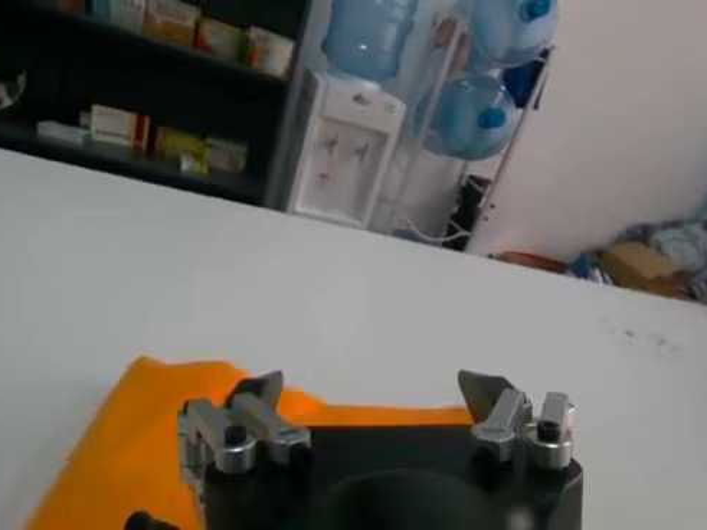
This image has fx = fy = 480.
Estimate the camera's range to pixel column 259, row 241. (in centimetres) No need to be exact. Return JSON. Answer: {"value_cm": 52}
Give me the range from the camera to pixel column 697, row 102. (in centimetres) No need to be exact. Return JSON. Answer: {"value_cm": 206}
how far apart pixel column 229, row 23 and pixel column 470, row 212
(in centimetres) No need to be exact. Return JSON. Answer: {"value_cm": 110}
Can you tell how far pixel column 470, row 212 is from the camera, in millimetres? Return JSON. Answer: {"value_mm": 1905}
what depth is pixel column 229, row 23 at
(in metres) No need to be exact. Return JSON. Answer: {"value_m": 1.56}
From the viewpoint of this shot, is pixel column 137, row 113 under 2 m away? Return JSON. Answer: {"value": true}
